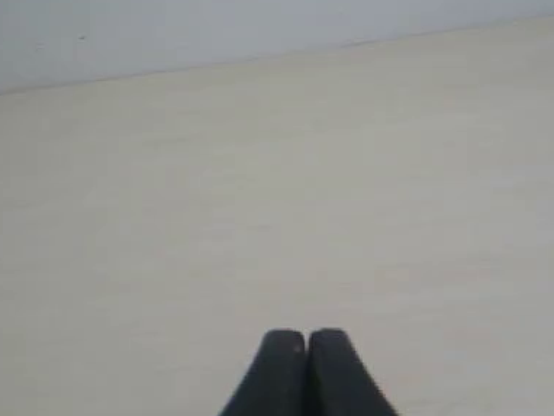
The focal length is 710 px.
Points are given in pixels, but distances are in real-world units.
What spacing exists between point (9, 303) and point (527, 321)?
29.3 cm

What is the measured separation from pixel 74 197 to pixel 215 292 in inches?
6.11

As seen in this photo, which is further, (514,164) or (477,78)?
(477,78)

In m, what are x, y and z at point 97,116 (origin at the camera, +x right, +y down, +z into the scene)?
(-0.152, -0.078, 0.615)

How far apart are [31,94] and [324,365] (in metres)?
0.620

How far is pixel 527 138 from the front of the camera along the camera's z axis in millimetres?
511

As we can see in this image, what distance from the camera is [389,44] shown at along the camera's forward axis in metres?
0.668

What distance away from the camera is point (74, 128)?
602 millimetres

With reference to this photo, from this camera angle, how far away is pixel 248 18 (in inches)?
25.66

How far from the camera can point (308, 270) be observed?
0.422 m

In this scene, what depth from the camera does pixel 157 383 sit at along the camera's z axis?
1.206ft

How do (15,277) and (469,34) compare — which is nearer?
(15,277)

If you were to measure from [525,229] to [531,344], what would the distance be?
0.093m

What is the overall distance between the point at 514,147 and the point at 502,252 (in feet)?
0.387

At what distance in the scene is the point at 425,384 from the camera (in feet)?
1.133

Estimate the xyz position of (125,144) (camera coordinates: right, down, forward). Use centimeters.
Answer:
(-12.0, -5.1, 57.0)

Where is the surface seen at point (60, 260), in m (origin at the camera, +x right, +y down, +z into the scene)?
(-0.136, 0.033, 0.458)

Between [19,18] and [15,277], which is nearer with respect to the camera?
[15,277]

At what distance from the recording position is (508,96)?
0.563m

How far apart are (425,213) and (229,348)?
6.16 inches

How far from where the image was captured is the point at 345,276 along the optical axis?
0.414m
